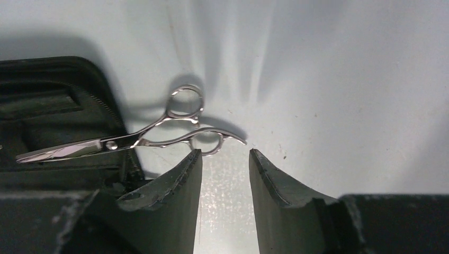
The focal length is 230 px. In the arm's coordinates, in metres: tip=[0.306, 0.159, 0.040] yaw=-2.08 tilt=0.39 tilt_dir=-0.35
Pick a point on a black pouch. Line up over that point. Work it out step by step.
Black pouch: at (60, 108)
Going straight down, the gripper lands at: (228, 132)
Error right in the picture ≈ -0.118 m
Error up in the picture ≈ 0.021 m
Picture right, in the arm's axes = (cos(yaw), sin(yaw)) = (cos(-2.08), sin(-2.08)) = (-0.487, -0.873)
Picture up, in the arm's axes = (-sin(yaw), cos(yaw)) = (0.873, -0.487)
Move = error right · picture right + error up · picture up = -0.118 · (-0.487, -0.873) + 0.021 · (0.873, -0.487) = (0.076, 0.093) m
Goal = tip + move = (0.306, 0.159) + (0.076, 0.093) = (0.382, 0.252) m
Length of the move = √(0.076² + 0.093²) = 0.120 m
Lined up already (within 0.02 m)? 0.120 ≥ 0.02, so no
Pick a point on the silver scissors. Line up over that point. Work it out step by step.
Silver scissors: at (89, 147)
Going straight down, the gripper lands at: (228, 132)
Error right in the picture ≈ -0.104 m
Error up in the picture ≈ -0.010 m
Picture right, in the arm's axes = (cos(yaw), sin(yaw)) = (cos(-2.08), sin(-2.08)) = (-0.487, -0.873)
Picture up, in the arm's axes = (-sin(yaw), cos(yaw)) = (0.873, -0.487)
Move = error right · picture right + error up · picture up = -0.104 · (-0.487, -0.873) + (-0.010) · (0.873, -0.487) = (0.042, 0.096) m
Goal = tip + move = (0.306, 0.159) + (0.042, 0.096) = (0.348, 0.255) m
Length of the move = √(0.042² + 0.096²) = 0.105 m
Lined up already (within 0.02 m)? 0.105 ≥ 0.02, so no
